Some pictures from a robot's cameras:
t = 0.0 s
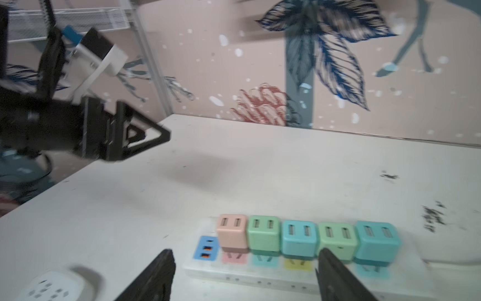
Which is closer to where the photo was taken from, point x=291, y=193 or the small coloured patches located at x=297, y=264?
Going with the small coloured patches located at x=297, y=264.
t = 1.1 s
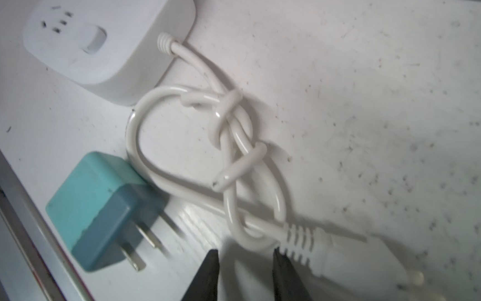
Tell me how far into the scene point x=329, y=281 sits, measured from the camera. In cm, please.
Depth: 9.0 centimeters.
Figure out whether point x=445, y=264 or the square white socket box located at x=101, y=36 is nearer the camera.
Point x=445, y=264 is closest.
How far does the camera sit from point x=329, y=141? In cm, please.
I'd estimate 10.4 centimeters.
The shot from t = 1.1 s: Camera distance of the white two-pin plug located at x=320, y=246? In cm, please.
It's roughly 7.6 centimeters from the lens.
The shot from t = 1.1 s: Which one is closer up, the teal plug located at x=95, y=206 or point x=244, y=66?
It's the teal plug located at x=95, y=206.
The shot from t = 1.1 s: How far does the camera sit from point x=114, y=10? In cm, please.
11.6 centimeters, roughly.
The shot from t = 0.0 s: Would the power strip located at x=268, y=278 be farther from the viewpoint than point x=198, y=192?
No
